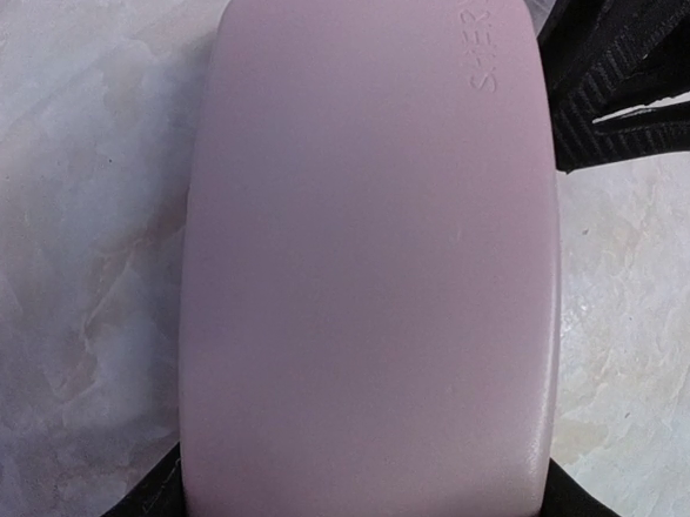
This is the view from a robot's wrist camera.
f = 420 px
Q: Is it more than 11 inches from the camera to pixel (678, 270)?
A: No.
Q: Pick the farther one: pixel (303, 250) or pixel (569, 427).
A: Pixel (569, 427).
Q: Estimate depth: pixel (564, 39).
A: Roughly 3 inches.
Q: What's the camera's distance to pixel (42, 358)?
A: Roughly 4 inches.
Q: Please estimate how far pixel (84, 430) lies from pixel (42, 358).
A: Roughly 1 inch.
